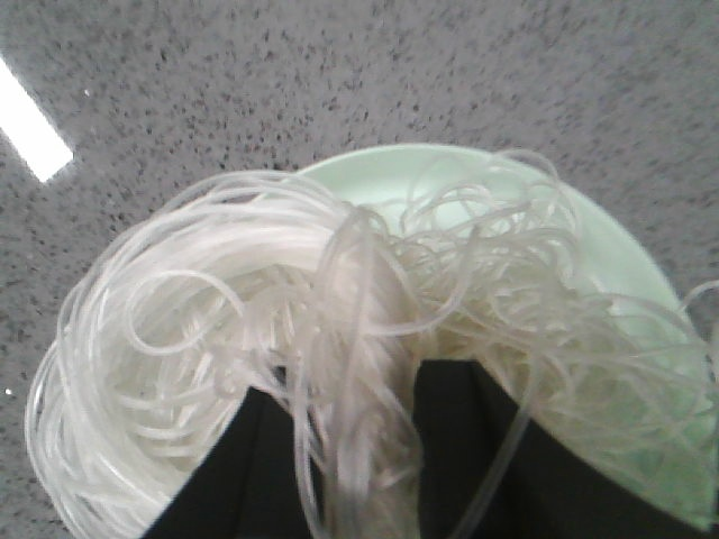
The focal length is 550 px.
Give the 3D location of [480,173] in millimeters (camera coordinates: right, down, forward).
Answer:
(46, -31, 204)

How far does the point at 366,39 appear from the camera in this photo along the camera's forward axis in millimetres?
236

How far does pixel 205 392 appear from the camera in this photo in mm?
151

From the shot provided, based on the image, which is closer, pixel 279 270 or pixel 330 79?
pixel 279 270

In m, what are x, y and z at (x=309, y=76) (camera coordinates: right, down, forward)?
(-0.020, -0.075, 0.233)

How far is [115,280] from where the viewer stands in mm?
155

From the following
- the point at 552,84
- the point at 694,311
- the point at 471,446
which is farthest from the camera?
the point at 552,84

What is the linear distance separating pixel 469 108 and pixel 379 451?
6.20 inches

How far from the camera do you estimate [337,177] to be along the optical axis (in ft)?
0.667

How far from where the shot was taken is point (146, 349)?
0.156 metres

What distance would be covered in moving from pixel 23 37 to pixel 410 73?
17.4 cm

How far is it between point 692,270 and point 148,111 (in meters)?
0.221

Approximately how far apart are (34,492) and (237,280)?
0.124m

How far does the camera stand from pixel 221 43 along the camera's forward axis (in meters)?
0.241

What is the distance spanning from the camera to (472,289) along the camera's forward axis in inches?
7.07

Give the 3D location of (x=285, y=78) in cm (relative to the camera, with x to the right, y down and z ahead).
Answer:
(-3.0, -7.5, 23.4)

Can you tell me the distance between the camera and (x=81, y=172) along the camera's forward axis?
230 mm

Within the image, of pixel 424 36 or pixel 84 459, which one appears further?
pixel 424 36

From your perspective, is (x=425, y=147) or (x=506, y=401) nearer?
(x=506, y=401)

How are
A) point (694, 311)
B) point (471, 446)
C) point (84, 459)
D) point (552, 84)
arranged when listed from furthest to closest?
1. point (552, 84)
2. point (694, 311)
3. point (84, 459)
4. point (471, 446)

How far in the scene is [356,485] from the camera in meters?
0.099

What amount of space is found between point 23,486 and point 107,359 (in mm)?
91

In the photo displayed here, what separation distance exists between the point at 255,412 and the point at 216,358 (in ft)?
0.198
